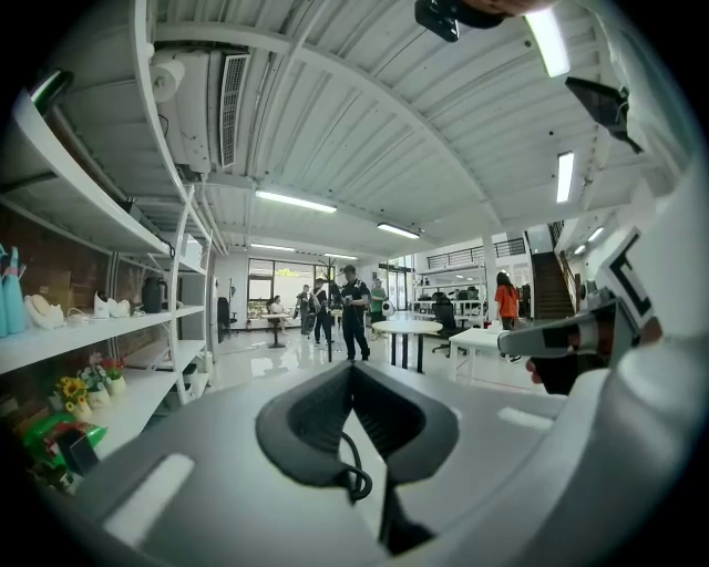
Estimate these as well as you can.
Compute the norm of the vector from the spot at <299, 241> to the spot at <234, 328>. (Unit: m) Tell me briefly.

~3.29 m

The spot at <318, 147> or the spot at <366, 250>: which one is nearer the camera? Answer in a sentence.

That would be the spot at <318, 147>.

Depth to the spot at <492, 372>, please. (Unit: m) Answer in a sentence.

That's 1.80 m.

Estimate the camera's range to the spot at <295, 340>. (Unit: m) Tell me briefly.

About 4.09 m.

quick check: the spot at <293, 172> or the spot at <299, 241> closer to cam? Answer in a sentence.

That's the spot at <293, 172>.

Estimate the camera's range to the spot at <234, 328>. (Unit: m) Answer in a sentence.

The camera is 4.37 m from the spot at <234, 328>.

